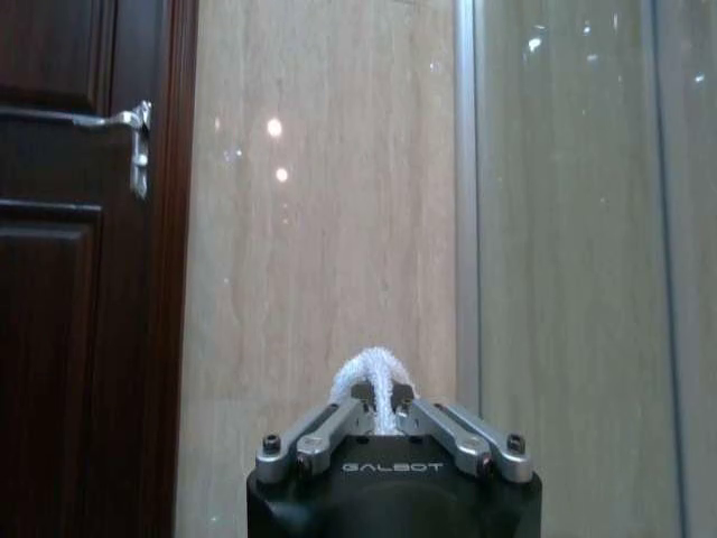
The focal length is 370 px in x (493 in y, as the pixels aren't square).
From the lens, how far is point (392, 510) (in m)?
0.116

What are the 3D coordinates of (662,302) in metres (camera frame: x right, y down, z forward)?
(0.290, 0.019, 0.351)

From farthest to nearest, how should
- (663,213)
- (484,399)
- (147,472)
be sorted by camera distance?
(484,399) > (147,472) > (663,213)

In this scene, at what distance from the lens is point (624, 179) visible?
1.309ft

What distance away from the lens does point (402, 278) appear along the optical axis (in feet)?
2.324

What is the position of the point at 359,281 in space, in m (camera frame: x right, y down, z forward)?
(-0.007, 0.009, 0.693)

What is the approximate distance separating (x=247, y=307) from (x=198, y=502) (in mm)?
258

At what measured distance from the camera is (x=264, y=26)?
0.703 meters

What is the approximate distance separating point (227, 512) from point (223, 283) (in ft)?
0.971

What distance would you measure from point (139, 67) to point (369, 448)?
2.781ft

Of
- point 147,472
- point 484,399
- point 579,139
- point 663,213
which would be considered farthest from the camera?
point 484,399

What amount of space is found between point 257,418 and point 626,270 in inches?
22.30

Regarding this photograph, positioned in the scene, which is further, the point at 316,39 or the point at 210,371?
the point at 316,39

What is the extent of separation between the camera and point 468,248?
0.697 m

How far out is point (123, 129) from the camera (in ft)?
2.400

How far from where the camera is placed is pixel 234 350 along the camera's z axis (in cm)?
64.3

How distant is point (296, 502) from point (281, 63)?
70.1 centimetres

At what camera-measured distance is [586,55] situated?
46.1cm

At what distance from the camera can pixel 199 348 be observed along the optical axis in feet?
2.078

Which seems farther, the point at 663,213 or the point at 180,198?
the point at 180,198

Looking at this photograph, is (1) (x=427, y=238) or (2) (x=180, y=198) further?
(1) (x=427, y=238)

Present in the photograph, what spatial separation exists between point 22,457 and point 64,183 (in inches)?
15.30

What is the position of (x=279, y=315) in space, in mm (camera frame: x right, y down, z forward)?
(-152, 55, 662)
